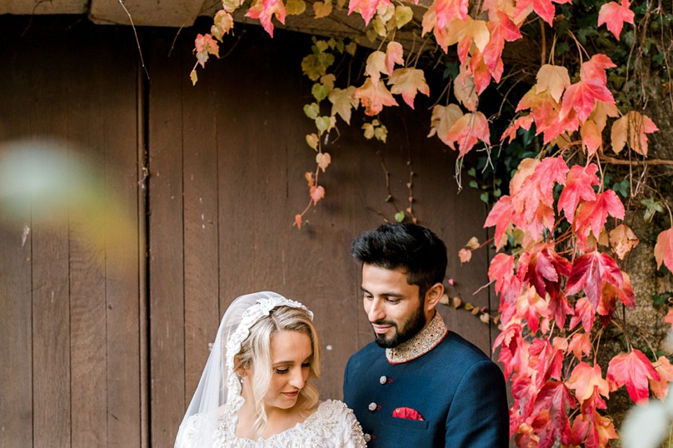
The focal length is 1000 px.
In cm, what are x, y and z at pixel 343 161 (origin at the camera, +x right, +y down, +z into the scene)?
(2, -18, 289)

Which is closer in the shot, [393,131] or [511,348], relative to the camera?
[511,348]

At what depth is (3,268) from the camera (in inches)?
107

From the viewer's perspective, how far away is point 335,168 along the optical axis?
113 inches

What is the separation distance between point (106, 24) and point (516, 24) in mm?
1145

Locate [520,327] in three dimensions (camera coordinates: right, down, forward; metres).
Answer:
(0.46, 0.26, 2.49)

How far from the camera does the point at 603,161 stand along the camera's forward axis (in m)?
2.60

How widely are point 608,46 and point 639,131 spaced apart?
0.92 feet

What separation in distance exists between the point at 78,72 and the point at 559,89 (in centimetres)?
131

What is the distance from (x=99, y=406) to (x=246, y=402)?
2.31ft

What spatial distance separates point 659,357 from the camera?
2.59 meters

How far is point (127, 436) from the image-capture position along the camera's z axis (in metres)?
2.70

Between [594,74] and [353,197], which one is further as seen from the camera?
[353,197]

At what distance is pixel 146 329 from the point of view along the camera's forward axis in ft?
9.04

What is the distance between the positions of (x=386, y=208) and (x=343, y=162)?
0.18 metres

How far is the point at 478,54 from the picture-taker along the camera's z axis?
245 cm

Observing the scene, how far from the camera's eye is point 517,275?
245 cm

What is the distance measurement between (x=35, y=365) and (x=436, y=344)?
112 centimetres

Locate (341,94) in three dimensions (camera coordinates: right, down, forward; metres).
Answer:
(0.01, -0.35, 2.74)

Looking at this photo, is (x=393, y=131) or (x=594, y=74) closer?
(x=594, y=74)

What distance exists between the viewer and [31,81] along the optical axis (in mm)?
2796
